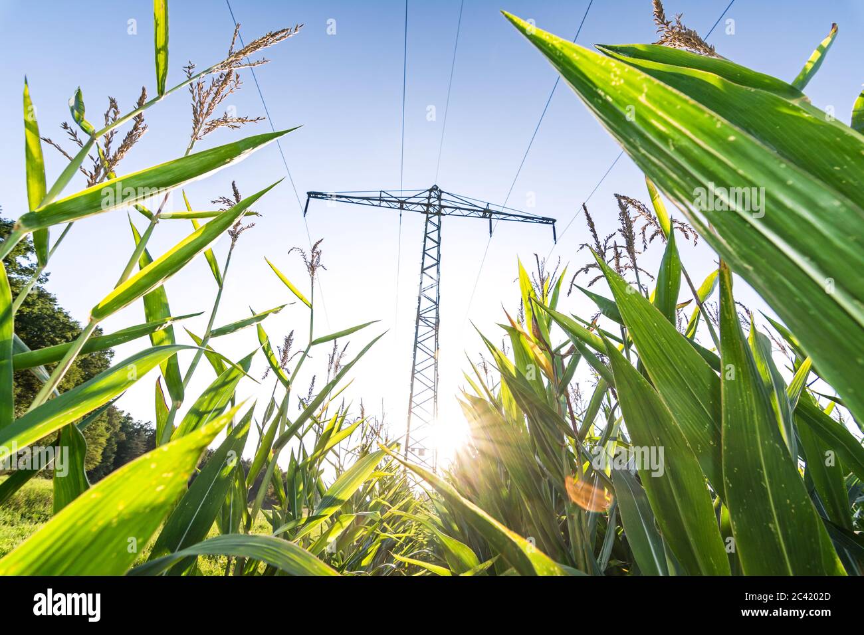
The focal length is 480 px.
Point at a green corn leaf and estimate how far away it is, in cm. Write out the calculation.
Pixel: (763, 469)
Edge pixels: (722, 264), (792, 573)
Size in the image = √((792 − 722)² + (573 − 264)²) = 317 px
Real size ≈ 35.0 cm
Distance = focal length × real size / size in the image = 480 × 35.0 / 317 = 53.0 cm
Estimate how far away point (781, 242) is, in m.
0.331
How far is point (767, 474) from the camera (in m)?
0.525
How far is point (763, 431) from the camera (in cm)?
53.0
